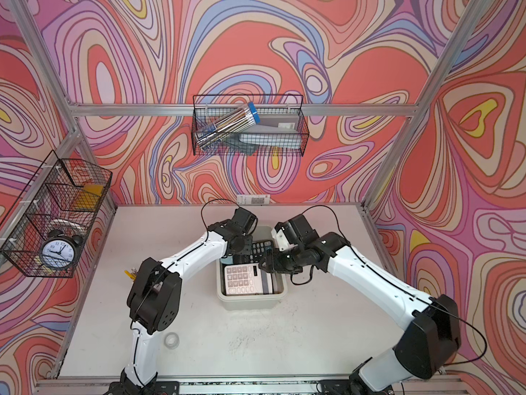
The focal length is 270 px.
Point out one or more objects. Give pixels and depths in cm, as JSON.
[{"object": "pencil tube blue cap", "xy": [247, 116], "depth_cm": 79.1}, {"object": "grey stapler", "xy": [278, 136], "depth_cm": 89.8}, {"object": "clear tape roll", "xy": [171, 339], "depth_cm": 84.9}, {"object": "yellow sticky notes", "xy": [88, 198], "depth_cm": 79.9}]
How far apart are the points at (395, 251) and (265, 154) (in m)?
0.653
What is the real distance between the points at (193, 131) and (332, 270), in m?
0.556
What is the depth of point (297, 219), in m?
0.645
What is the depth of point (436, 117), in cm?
85.7
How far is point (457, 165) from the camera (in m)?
0.769
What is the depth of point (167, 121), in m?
0.968
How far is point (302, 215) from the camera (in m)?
0.650
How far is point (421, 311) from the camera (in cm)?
44.1
